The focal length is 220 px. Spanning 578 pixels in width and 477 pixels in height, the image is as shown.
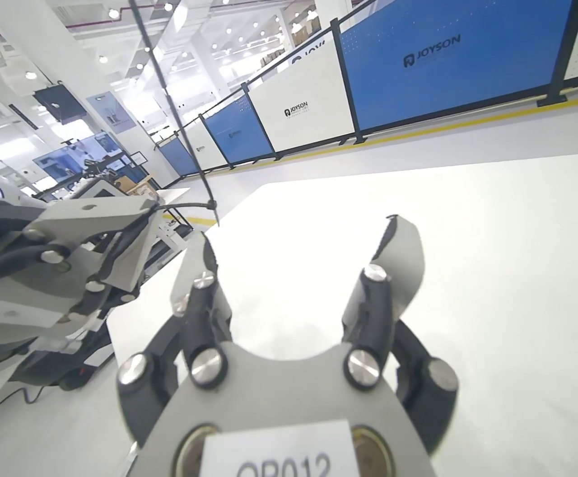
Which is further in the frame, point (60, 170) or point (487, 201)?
point (60, 170)

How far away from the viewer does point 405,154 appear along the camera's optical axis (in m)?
1.718

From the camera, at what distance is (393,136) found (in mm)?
2066

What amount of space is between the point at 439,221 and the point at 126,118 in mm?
5984

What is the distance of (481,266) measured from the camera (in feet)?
0.754

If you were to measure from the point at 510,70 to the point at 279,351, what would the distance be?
2.379 m

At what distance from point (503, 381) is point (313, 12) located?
747.1 cm

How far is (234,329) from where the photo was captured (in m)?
0.302

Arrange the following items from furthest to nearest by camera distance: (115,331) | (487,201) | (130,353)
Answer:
(115,331) > (130,353) > (487,201)

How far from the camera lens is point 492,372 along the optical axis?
0.163 metres

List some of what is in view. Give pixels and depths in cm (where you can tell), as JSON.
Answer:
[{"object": "tabletop", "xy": [451, 226], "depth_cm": 28.6}, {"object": "zip tie", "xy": [180, 131]}]

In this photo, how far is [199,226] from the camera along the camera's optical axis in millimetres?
2392

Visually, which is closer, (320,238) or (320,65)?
(320,238)

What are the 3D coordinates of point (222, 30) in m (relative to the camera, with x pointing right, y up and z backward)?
(-1.719, 4.885, -4.978)

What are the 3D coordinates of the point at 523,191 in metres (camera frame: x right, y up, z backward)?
(0.318, 0.051, -0.280)

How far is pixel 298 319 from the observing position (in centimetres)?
27.2

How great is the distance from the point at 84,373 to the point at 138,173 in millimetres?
3593

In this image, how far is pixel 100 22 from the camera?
4163 mm
